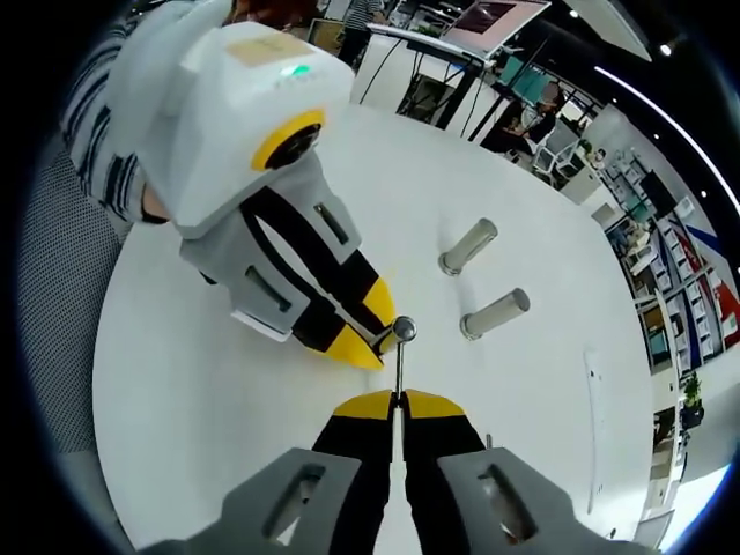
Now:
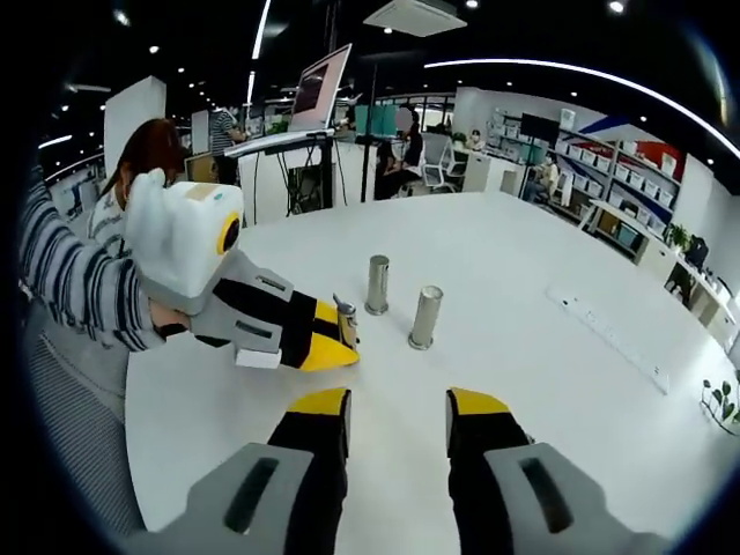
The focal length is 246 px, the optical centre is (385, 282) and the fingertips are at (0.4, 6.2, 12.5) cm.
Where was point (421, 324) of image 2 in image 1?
[486, 317]
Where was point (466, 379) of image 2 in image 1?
[476, 391]
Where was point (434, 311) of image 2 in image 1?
[509, 316]
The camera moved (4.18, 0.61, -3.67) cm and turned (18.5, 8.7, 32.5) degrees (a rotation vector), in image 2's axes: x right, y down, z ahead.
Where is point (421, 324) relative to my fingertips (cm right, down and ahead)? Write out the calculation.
Match in image 1: (486, 317)
Lens distortion: too large to triangulate
Estimated depth ≈ 22.0 cm
Right of the camera ≈ 3.4 cm
Down from the camera ≈ 3.8 cm
From the fingertips = (right, down, depth) − fingertips = (3.4, 3.8, 22.0) − (0.4, 6.2, 12.5) = (3.0, -2.4, 9.5) cm
Between the fingers? no
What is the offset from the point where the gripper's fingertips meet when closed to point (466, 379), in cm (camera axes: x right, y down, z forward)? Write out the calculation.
Match in image 1: (476, 391)
Lens distortion: too large to triangulate
Estimated depth ≈ 20.6 cm
Right of the camera ≈ 7.5 cm
Down from the camera ≈ 9.0 cm
From the fingertips = (right, down, depth) − fingertips = (7.5, 9.0, 20.6) − (0.4, 6.2, 12.5) = (7.1, 2.8, 8.1) cm
Between the fingers? no
